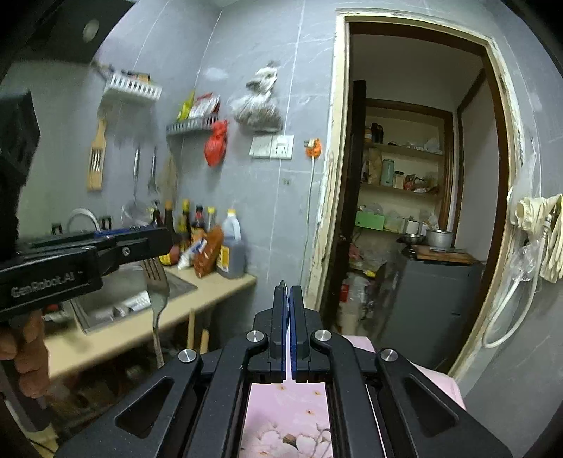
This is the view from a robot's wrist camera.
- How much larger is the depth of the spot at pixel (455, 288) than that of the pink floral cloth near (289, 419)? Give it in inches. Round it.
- 22 in.
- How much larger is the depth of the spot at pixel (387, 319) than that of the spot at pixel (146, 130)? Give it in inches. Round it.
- 10 in.
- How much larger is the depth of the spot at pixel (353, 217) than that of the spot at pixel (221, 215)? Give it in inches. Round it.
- 27 in.
